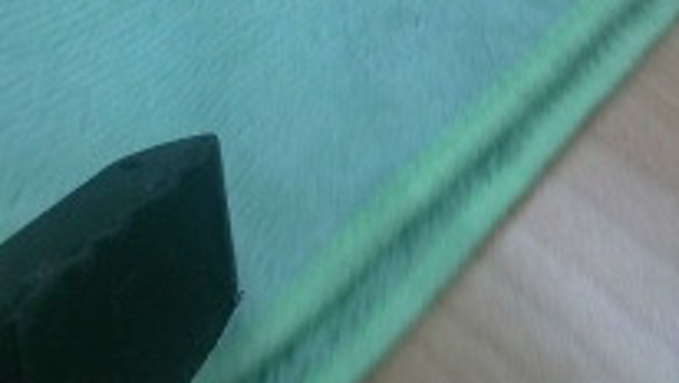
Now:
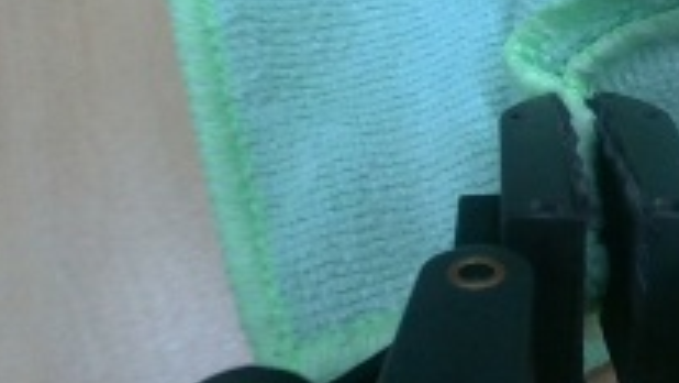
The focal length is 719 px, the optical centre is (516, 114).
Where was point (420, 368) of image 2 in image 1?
on the gripper
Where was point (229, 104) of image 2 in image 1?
moved
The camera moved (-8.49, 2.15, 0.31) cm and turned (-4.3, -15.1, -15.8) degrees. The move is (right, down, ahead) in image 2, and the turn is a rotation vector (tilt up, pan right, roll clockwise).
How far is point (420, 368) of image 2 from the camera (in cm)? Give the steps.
In image 1: it moves with the camera, so can't triangulate
Depth by eye: about 5.7 cm
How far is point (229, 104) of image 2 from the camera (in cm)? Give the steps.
In image 1: it moved, so can't triangulate
Depth by eye: about 9.9 cm
